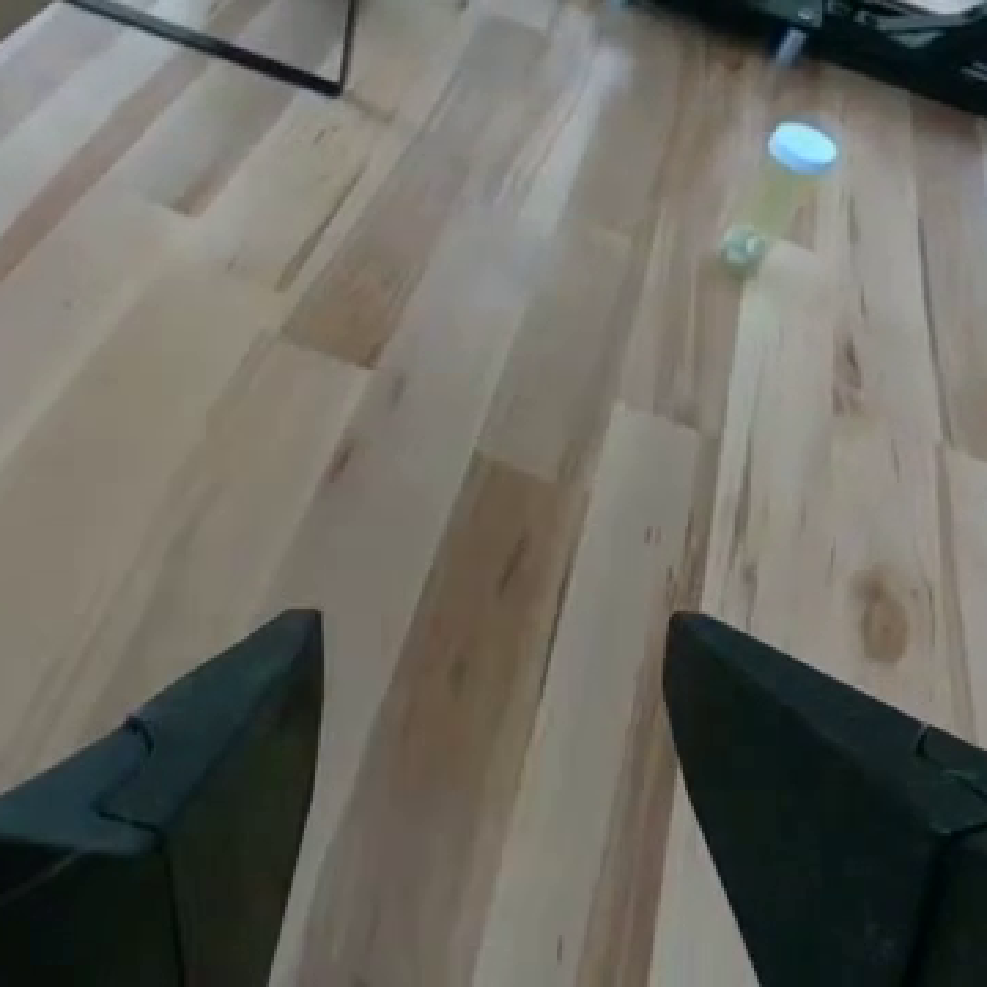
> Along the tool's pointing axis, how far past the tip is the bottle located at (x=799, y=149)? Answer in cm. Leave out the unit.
28.3
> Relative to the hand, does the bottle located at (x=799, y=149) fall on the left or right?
right
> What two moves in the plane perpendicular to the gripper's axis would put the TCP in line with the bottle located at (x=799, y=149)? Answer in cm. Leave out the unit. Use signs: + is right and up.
[13.6, 6.7]
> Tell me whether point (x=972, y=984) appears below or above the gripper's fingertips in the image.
below
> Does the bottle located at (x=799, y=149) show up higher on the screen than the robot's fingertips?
yes
